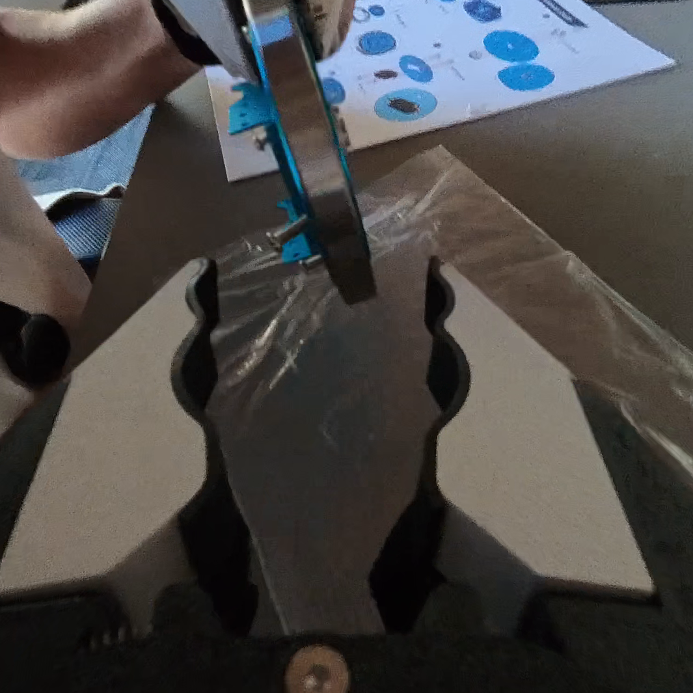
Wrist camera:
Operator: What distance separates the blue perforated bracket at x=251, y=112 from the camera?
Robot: 13.2 centimeters
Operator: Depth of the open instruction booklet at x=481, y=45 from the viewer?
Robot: 36.9 centimeters
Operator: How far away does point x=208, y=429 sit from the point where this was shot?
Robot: 8.2 centimeters
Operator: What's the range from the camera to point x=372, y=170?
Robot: 29.8 centimeters
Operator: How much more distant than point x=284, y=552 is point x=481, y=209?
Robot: 8.7 centimeters
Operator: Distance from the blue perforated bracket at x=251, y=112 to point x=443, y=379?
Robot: 8.4 centimeters
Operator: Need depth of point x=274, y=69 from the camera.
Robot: 11.3 centimeters
